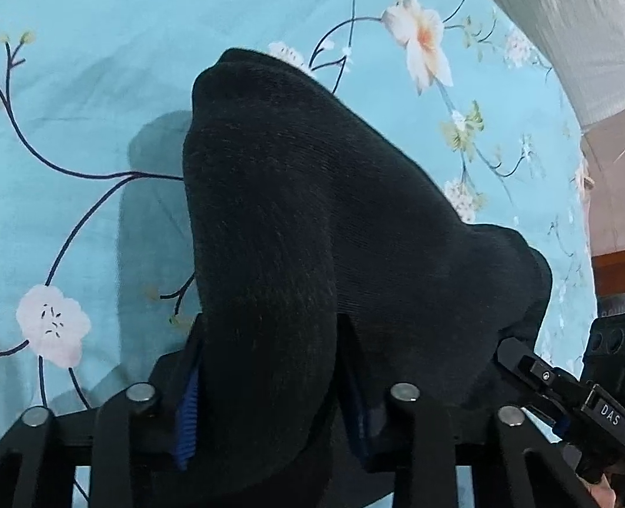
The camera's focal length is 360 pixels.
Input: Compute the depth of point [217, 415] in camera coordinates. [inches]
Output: 3.7
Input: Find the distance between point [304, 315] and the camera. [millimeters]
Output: 98
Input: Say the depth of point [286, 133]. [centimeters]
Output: 10.9
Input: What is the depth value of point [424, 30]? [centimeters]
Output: 28.5
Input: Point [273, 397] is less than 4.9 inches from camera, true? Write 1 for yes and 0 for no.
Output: 1
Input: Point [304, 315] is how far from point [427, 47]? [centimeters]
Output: 30.3
